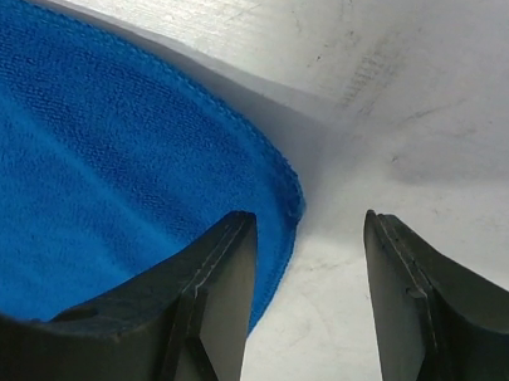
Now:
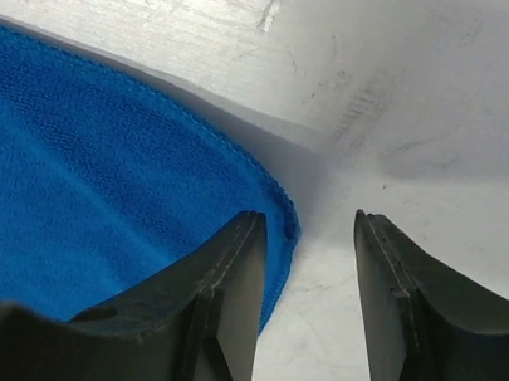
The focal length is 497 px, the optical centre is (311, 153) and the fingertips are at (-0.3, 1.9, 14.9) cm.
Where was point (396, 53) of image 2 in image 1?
[409, 10]
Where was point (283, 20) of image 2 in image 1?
out of view
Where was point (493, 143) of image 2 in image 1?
out of view
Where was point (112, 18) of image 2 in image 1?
out of view
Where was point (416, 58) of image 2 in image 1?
[431, 16]
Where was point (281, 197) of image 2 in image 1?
[284, 168]
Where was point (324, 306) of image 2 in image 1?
[330, 286]
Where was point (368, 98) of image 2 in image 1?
[378, 61]
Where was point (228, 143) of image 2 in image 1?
[226, 110]
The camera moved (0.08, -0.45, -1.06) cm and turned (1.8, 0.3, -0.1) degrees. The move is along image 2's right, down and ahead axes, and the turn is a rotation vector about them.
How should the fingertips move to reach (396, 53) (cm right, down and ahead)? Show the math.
Match in image 1: (409, 10)
Lens distortion: small
With the camera's turn undone = (409, 10) rotated by (-1.8, -0.3, 0.1) degrees = (406, 27)
Disparity in y = 27 - 53 = -26 px
Pixels from centre = 27 - 153 = -126 px
Depth = (focal length × move down - pixels from centre × move ahead) / disparity = (497 × (-0.45) - (-126) × (-1.06)) / (-26) = (-223.65 - 133.56) / (-26) = -357.21 / (-26) = 13.7 cm
Right of the camera = (x - centre x) × depth / focal length = (396 - 311) × 13.7 / 497 = 2.3 cm
Down from the camera = (y - centre y) × depth / focal length = (53 - 153) × 13.7 / 497 = -2.8 cm
Offset = (right, down, depth) - fingertips = (2.3, -2.8, 13.7) - (-0.3, 1.9, 14.9) = (2.6, -4.7, -1.2) cm
Between the fingers? no
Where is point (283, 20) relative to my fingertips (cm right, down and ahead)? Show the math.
Match in image 1: out of view, so can't triangulate
Depth by eye ≈ 13.4 cm
Right of the camera = (x - centre x) × depth / focal length = (283 - 311) × 13.4 / 497 = -0.8 cm
Down from the camera = (y - centre y) × depth / focal length = (20 - 153) × 13.4 / 497 = -3.6 cm
Offset = (right, down, depth) - fingertips = (-0.8, -3.6, 13.4) - (-0.3, 1.9, 14.9) = (-0.5, -5.5, -1.5) cm
Between the fingers? no
